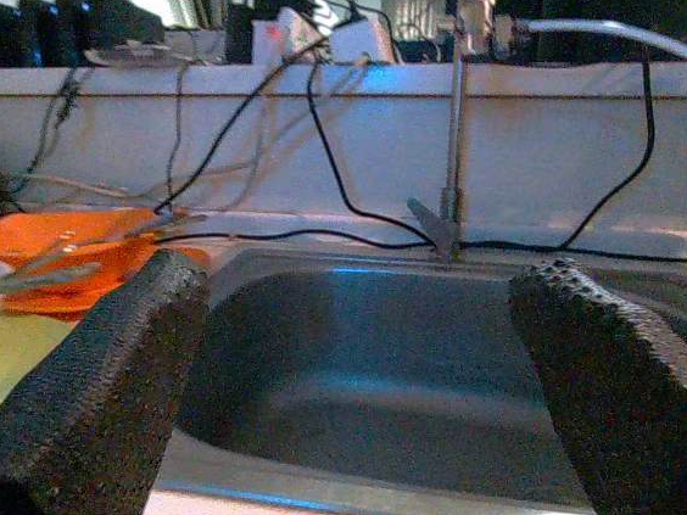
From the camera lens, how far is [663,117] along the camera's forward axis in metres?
0.55

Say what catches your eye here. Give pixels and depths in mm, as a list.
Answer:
- faucet (458, 99): 539 mm

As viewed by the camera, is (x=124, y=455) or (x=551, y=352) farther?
(x=551, y=352)

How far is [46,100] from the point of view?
0.68 meters

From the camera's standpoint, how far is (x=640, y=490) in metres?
0.07

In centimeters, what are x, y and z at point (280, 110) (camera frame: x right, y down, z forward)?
(-7.9, -18.6, 60.9)

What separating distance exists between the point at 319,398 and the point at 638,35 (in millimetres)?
470

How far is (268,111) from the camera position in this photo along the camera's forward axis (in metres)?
0.61

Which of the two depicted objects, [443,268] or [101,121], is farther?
[101,121]

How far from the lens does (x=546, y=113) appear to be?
574 mm

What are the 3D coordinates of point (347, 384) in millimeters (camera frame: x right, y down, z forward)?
(5, 152, 597)

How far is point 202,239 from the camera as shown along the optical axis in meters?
0.66

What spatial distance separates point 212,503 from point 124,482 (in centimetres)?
18.6

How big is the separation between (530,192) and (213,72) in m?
0.42

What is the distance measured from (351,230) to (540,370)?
55.2 cm

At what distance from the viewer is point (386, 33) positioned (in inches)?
22.24

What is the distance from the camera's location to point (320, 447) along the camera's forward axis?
1.718 feet

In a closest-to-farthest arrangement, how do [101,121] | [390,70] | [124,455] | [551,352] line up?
[124,455]
[551,352]
[390,70]
[101,121]
